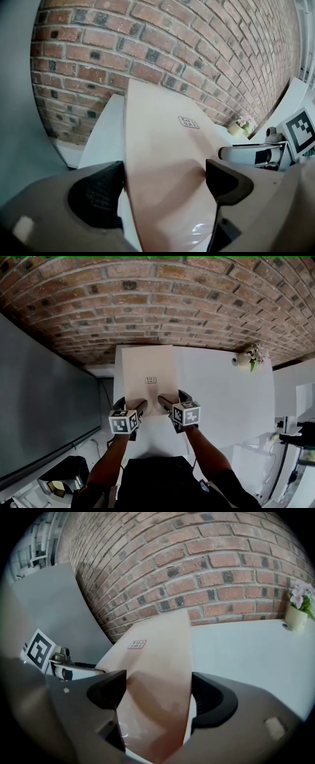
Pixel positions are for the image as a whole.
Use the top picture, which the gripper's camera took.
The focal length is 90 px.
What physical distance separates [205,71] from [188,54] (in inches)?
4.34

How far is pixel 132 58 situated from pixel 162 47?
3.98 inches

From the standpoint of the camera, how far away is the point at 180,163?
10.0 centimetres

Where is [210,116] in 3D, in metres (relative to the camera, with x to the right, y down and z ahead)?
(0.323, -0.055, 0.494)

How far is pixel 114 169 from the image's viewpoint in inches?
2.88

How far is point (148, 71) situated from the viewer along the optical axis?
0.905 ft

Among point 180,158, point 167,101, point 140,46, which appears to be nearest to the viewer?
point 180,158

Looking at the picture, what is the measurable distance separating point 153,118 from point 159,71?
23.8 cm

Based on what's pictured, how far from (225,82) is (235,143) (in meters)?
0.376

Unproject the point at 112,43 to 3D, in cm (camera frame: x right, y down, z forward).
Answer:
(-14.0, -24.4, 19.0)

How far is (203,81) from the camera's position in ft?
1.082

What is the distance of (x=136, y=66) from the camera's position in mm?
255

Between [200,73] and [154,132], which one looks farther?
[200,73]

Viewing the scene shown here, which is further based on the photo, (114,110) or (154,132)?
(114,110)

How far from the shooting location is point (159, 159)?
95mm

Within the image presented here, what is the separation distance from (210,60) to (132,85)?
334 mm

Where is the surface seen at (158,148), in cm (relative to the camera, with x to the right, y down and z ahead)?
(0.1, 2.6, 10.2)

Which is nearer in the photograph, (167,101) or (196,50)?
(167,101)

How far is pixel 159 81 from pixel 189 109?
0.184 metres

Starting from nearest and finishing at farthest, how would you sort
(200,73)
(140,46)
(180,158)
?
(180,158)
(140,46)
(200,73)

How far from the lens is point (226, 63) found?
0.278 metres

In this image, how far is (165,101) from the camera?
164 mm

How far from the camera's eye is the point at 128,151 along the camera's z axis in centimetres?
8.5
